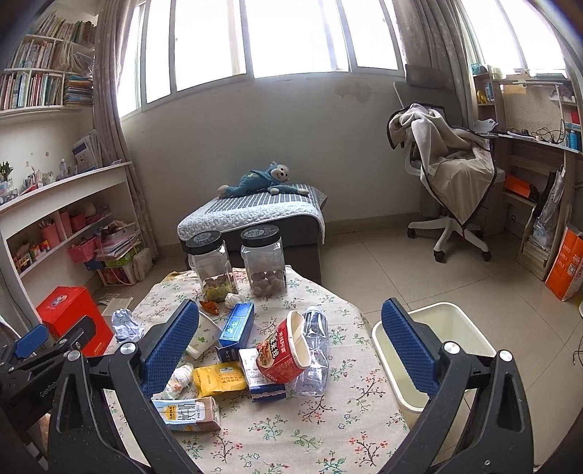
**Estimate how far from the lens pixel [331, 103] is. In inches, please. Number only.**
46.2

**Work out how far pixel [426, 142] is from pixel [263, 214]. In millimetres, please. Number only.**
787

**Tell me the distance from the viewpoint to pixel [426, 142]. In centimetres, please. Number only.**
81.3

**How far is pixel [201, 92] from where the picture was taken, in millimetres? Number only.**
1095

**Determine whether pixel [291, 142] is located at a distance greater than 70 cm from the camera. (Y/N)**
Y

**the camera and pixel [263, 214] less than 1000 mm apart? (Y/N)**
Y

